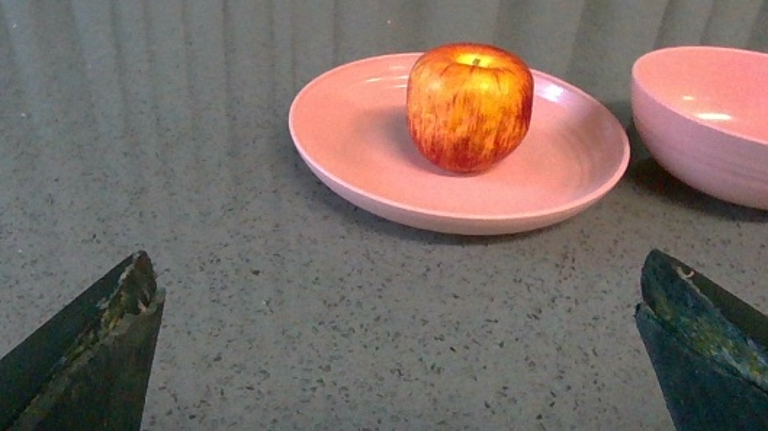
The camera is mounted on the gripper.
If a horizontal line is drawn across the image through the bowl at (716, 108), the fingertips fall below it.
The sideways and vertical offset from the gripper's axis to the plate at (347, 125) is 0.1 cm to the left and 11.0 cm down.
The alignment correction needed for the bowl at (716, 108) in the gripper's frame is 23.8 cm to the right and 10.0 cm down.
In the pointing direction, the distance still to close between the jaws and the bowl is 25.4 cm.
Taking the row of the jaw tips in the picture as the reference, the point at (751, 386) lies below it.
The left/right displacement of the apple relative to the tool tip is 5.9 cm to the right.
